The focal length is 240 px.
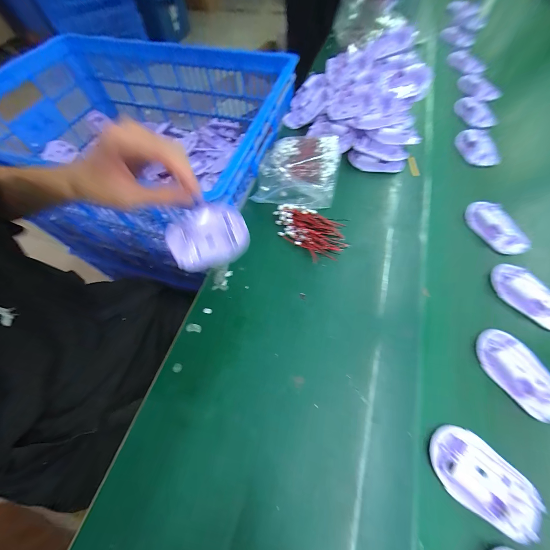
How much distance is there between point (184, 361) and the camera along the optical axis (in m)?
0.305

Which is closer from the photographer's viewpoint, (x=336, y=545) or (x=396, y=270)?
(x=336, y=545)

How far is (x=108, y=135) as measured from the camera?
7.91 inches

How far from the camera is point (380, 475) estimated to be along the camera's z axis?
23.7 centimetres

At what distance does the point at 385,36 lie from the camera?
1.568ft

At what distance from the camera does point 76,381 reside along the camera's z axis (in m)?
0.306

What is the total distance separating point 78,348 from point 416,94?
0.712 metres

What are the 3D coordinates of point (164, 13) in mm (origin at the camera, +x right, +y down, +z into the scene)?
(-879, -2083, 1904)

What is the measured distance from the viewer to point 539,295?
317 mm

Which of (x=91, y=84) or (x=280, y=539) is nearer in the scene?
(x=280, y=539)

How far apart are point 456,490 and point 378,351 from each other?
139 millimetres

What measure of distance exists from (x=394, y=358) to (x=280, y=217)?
261 mm

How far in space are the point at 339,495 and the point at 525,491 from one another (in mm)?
178

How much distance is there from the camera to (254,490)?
0.788 feet

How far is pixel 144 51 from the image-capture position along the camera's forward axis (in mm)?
585

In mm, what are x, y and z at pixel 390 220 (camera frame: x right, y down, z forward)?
(185, -87, 384)

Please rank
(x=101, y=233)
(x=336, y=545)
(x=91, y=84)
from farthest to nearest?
1. (x=91, y=84)
2. (x=101, y=233)
3. (x=336, y=545)

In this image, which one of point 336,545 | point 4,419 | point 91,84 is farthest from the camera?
point 91,84

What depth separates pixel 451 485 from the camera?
23.4 cm

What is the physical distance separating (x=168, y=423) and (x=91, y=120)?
0.897 metres

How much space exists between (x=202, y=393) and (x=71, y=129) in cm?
82.9

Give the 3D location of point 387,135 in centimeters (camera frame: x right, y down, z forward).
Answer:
(20.0, -24.8, 42.5)

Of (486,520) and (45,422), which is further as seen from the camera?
(45,422)
